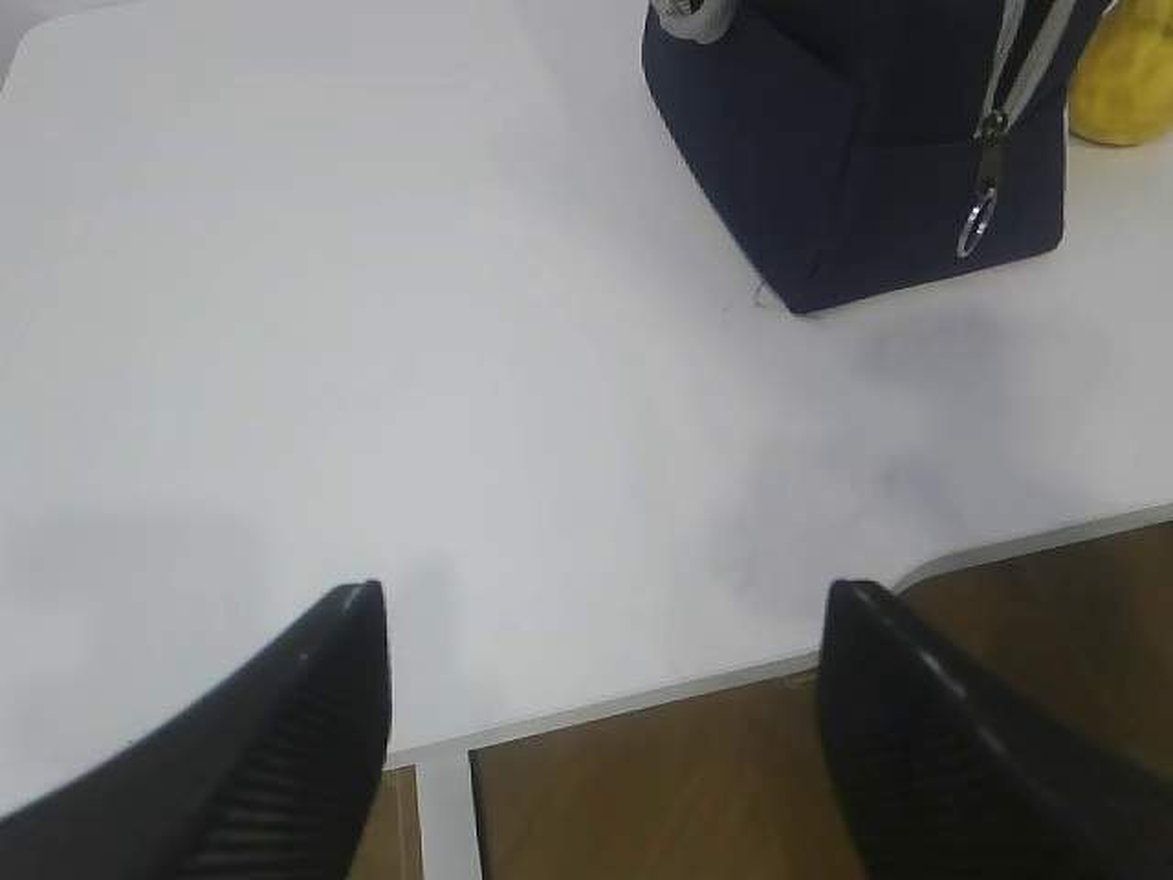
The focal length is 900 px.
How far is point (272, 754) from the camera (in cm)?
8.3
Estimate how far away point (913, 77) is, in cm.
32.6
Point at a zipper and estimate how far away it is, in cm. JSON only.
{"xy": [996, 120], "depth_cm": 34.4}
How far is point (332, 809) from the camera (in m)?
0.099
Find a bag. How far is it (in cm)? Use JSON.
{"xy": [873, 145], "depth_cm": 34.5}
